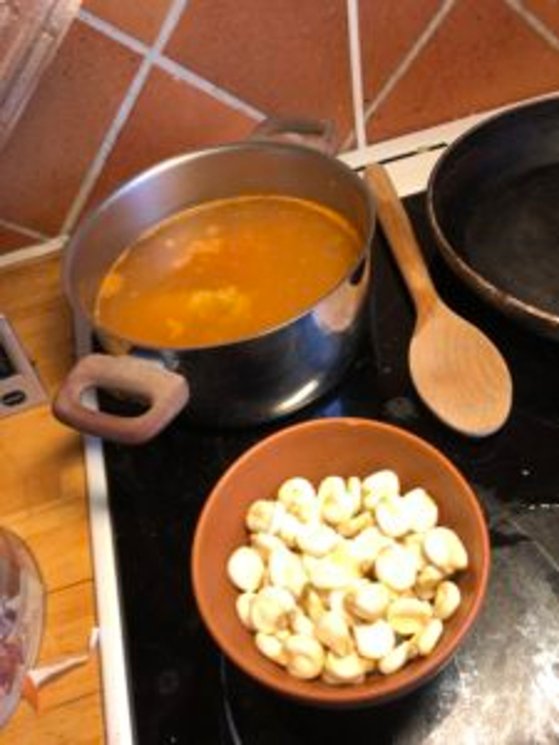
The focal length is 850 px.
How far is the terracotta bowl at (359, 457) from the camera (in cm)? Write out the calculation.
Endpoints: (191, 561), (491, 561)
Physical span: about 17.0 cm
Apparent span = 491 - 191 = 300 px
Depth = focal length * physical span / apparent span = 850 * 17.0 / 300 = 48.2 cm
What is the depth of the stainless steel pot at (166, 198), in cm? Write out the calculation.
Endpoints: (262, 123), (262, 420)
Physical span: about 19.4 cm
Apparent span = 420 - 123 = 297 px
Depth = focal length * physical span / apparent span = 850 * 19.4 / 297 = 55.5 cm
